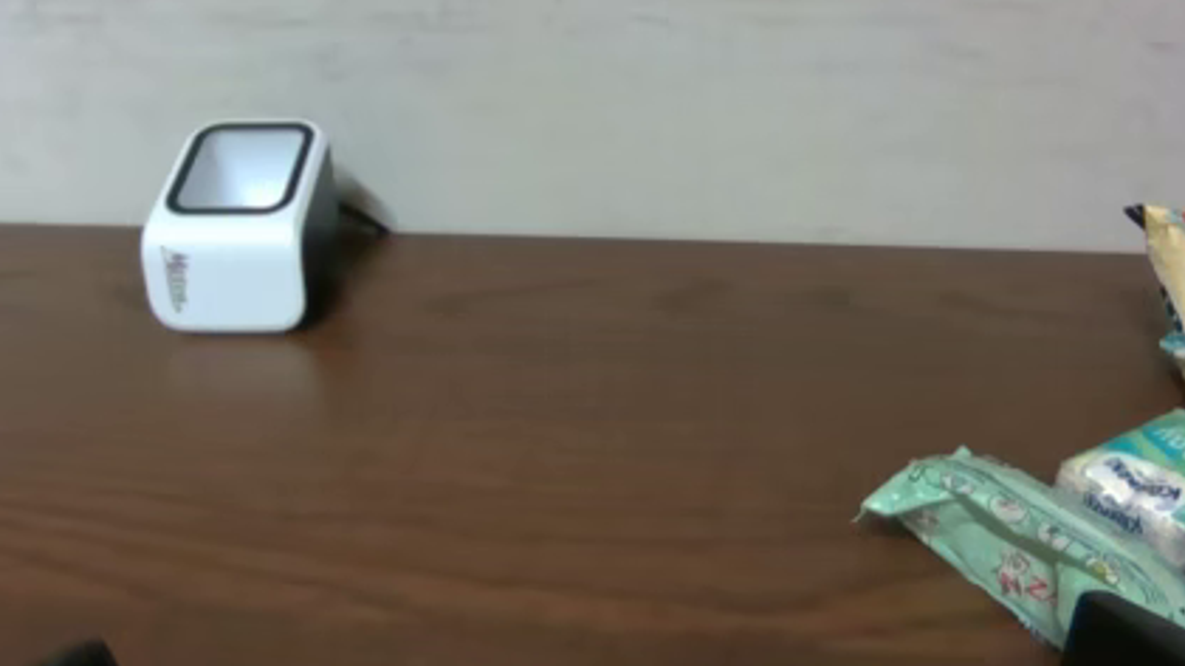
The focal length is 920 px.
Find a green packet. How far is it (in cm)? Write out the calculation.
Position in the image: (1025, 543)
Endpoints: (1029, 627), (1094, 517)
Size in pixels = √((1094 - 1029)² + (627 - 517)²) = 128 px
Real size ≈ 4.2 cm
Distance = focal length · real size / size in pixels = 920 · 4.2 / 128 = 30.2 cm
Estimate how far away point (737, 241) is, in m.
0.60
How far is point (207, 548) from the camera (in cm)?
35.9
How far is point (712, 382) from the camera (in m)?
0.46
